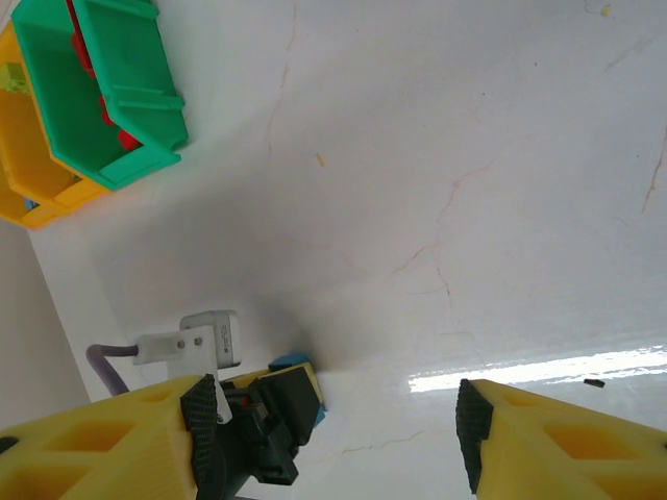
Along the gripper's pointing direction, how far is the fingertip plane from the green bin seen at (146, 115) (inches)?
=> Approximately 12.1 inches
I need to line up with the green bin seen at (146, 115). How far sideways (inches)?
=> 6.6 inches to the left
